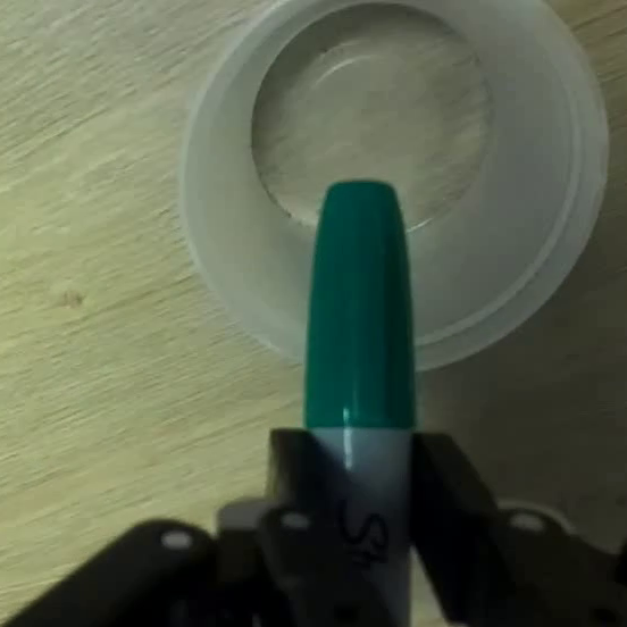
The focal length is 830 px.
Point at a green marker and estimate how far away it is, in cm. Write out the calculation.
Pixel: (357, 344)
Opposite edges: (304, 407), (414, 407)
Size in the image = 414 - 304 = 110 px
True size ≈ 2.1 cm
Depth = focal length × true size / size in the image = 830 × 2.1 / 110 = 15.8 cm
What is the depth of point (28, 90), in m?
0.305
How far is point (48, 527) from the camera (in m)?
0.405
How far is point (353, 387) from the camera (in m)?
0.164
